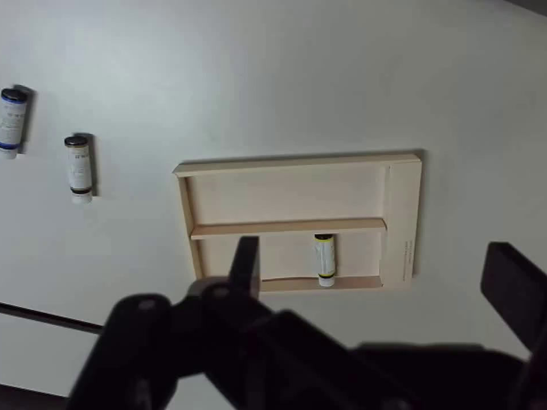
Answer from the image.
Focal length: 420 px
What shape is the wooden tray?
The wooden tray is rectangular.
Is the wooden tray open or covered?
The wooden tray is open.
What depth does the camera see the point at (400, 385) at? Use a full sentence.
The camera sees the point at (400, 385) at a depth of 7.3 cm.
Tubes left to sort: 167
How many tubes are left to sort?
167 tubes
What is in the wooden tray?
A small tube with a yellow band is in the wooden tray.
